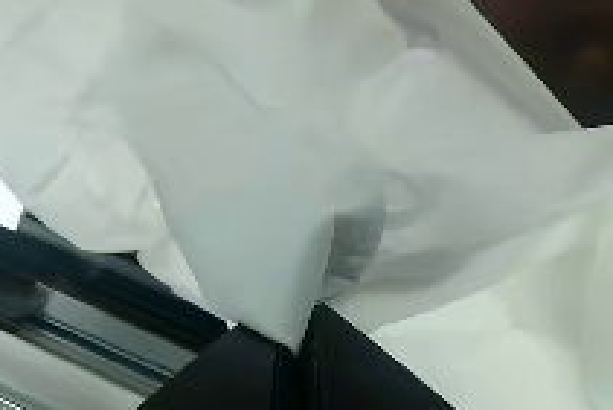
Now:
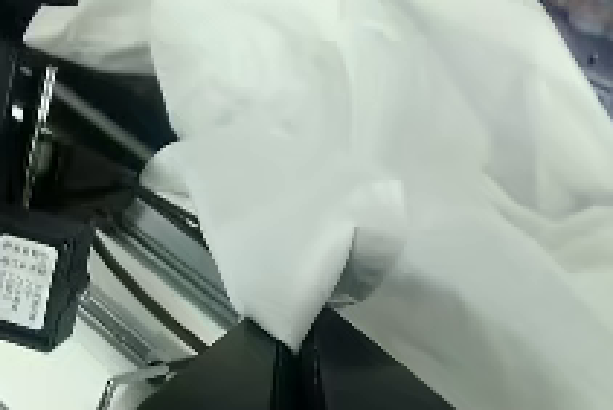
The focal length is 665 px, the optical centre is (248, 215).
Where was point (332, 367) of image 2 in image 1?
on the gripper
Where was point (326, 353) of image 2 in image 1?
on the gripper
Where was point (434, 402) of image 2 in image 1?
on the gripper
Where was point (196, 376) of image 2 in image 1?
on the gripper
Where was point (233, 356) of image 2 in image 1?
on the gripper
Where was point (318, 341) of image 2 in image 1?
on the gripper
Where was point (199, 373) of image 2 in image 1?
on the gripper
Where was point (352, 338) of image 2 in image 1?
on the gripper
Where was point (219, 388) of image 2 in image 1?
on the gripper
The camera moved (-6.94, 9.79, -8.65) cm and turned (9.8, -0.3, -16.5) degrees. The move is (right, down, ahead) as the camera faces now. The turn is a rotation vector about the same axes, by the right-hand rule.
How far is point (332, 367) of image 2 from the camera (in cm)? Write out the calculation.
In image 1: it moves with the camera, so can't triangulate
Depth by eye ≈ 12.1 cm
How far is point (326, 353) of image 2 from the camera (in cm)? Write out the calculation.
In image 1: it moves with the camera, so can't triangulate
Depth by eye ≈ 12.7 cm
